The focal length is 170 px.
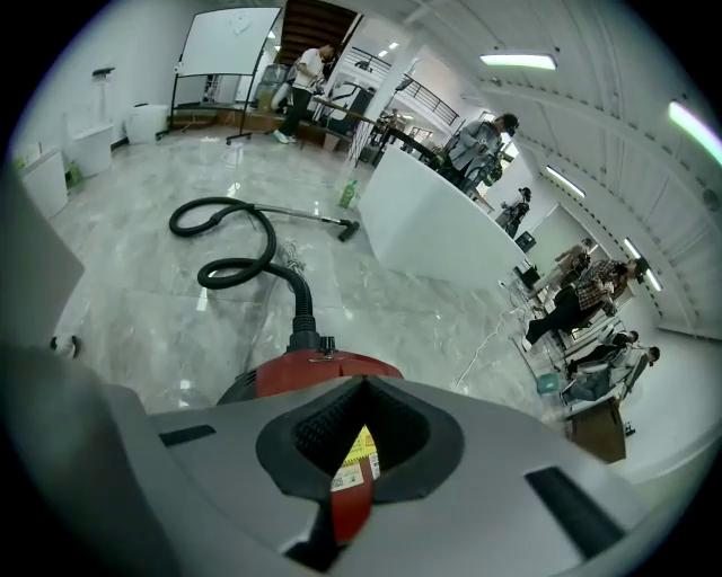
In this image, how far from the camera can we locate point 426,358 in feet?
2.513

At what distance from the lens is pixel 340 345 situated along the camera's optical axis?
62.9 centimetres

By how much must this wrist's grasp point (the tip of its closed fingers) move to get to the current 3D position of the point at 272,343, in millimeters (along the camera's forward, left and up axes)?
(423, 311, -124)

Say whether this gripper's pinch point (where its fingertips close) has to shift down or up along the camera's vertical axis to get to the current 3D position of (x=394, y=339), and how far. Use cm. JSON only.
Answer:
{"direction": "down", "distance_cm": 16.7}

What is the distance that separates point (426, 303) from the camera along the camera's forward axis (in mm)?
1025

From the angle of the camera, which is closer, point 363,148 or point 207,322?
point 207,322

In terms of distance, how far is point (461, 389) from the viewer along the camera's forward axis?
743mm

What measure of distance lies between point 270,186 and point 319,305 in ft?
3.549

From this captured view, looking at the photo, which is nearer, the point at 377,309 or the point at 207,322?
the point at 207,322

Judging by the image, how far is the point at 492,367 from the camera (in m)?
0.960

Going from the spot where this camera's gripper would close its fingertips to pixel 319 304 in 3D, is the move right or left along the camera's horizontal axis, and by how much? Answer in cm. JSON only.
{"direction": "left", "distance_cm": 18.2}

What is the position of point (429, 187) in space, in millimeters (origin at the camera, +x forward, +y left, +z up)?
(692, -297, 483)

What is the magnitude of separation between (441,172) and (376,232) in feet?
4.016

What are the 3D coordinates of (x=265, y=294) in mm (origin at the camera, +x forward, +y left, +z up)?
(618, 393, -13)

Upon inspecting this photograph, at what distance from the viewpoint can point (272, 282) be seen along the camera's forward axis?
26.06 inches

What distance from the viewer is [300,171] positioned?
4.748 ft

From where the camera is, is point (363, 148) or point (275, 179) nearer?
point (275, 179)

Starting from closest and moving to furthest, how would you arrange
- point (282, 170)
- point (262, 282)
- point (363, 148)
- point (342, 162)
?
point (262, 282), point (282, 170), point (342, 162), point (363, 148)

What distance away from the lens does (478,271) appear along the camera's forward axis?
4.236 ft

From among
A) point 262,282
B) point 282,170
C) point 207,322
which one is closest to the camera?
point 207,322

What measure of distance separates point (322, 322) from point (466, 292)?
1.320 meters

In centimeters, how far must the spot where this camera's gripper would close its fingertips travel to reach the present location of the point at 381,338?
64.6

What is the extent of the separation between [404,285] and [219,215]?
1093mm

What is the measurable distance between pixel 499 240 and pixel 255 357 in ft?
5.012

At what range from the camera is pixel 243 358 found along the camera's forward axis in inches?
17.95

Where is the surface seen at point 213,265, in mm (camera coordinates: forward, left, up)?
(529, 586, 101)

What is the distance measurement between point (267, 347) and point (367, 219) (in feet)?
3.512
